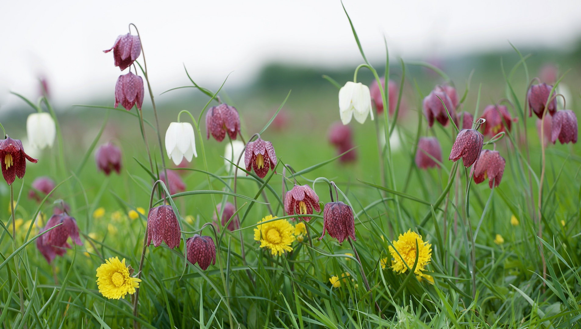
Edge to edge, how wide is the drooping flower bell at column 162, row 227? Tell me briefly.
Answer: 2.7 centimeters
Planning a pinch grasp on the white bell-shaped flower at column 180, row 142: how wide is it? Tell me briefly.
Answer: Just about 2.9 centimeters.
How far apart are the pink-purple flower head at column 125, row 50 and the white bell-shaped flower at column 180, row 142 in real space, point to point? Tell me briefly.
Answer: 9.8 centimeters or so.
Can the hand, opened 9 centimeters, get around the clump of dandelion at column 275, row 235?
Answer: yes
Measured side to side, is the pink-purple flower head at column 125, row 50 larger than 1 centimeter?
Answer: yes
